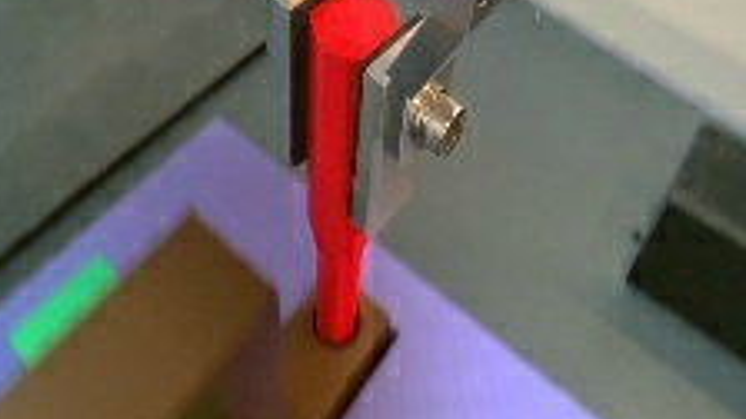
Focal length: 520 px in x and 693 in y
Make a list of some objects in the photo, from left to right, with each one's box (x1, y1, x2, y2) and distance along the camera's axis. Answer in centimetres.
- green block: [10, 256, 117, 369], 14.9 cm
- black block: [629, 126, 746, 356], 25.7 cm

